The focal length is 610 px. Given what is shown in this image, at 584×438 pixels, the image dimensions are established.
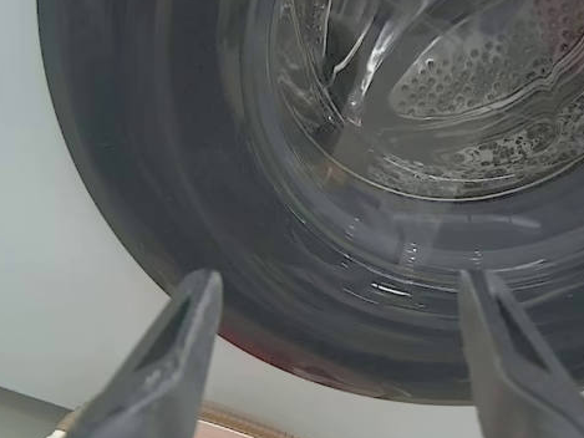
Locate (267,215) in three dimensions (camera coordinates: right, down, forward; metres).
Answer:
(-0.015, -0.001, 0.403)

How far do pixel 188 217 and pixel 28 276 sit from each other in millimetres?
154

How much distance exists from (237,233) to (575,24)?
0.804 ft

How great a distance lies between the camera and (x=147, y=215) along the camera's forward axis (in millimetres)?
384

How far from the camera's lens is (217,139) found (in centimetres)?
37.5

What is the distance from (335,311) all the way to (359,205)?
0.077m

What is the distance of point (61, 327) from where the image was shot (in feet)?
1.609

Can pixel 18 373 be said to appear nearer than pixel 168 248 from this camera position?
No

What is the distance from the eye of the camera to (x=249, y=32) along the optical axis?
35.2 cm

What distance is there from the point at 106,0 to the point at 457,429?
1.515ft

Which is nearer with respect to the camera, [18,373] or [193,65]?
[193,65]

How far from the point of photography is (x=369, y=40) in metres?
0.381

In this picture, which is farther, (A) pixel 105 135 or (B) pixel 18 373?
(B) pixel 18 373

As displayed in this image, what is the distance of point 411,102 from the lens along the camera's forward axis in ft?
1.329

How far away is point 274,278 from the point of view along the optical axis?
41.5 cm

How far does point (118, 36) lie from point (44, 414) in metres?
0.402

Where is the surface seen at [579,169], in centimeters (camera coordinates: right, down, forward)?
(20.4, -3.5, 41.8)

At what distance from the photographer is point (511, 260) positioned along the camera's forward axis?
0.432 meters

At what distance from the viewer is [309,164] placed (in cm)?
40.9

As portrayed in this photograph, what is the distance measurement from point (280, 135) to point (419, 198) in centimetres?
11.3

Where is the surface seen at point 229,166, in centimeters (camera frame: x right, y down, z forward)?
(-3.8, -3.2, 38.5)
